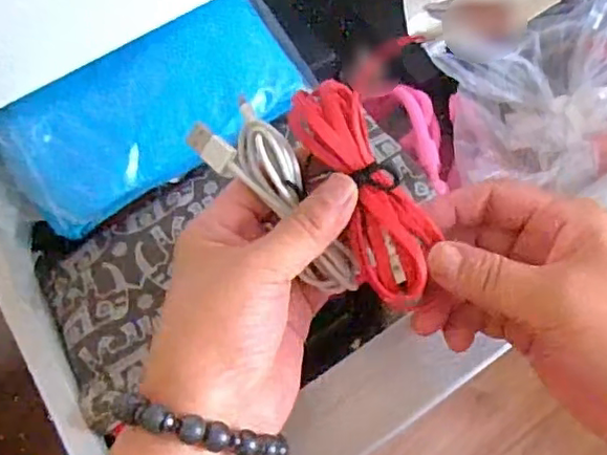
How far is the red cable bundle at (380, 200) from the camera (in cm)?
27.7
